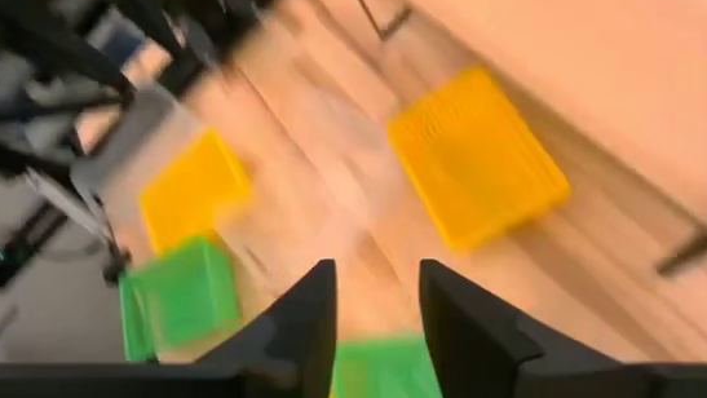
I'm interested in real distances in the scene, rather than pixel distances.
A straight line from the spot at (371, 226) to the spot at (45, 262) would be 232.5 centimeters long.
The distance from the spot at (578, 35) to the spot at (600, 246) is 19.1 centimeters.
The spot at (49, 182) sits 64.4 centimeters from the camera.
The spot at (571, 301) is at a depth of 37.7 centimeters.
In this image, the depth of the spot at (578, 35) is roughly 28.9 centimeters.
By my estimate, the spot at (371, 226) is 48.1 centimeters from the camera.
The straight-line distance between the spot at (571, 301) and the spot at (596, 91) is 19.6 centimeters.
